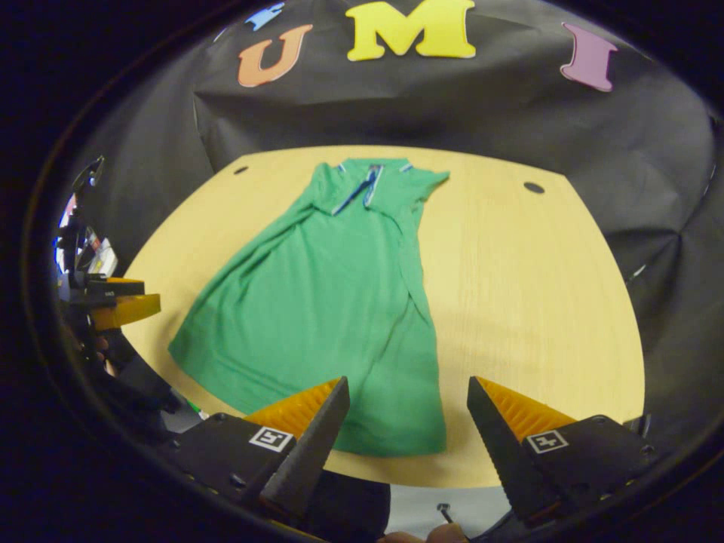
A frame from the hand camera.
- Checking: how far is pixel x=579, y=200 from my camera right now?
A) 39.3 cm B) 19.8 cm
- A) 39.3 cm
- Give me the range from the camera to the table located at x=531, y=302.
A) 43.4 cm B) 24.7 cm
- B) 24.7 cm
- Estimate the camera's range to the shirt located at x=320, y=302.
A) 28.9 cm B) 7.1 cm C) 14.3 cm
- A) 28.9 cm
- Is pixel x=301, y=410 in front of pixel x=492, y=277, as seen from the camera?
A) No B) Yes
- B) Yes
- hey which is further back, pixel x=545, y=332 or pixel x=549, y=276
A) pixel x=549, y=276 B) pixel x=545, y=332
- A) pixel x=549, y=276
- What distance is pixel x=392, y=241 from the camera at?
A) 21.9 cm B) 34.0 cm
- B) 34.0 cm
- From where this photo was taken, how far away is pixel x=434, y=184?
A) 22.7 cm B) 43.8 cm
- B) 43.8 cm
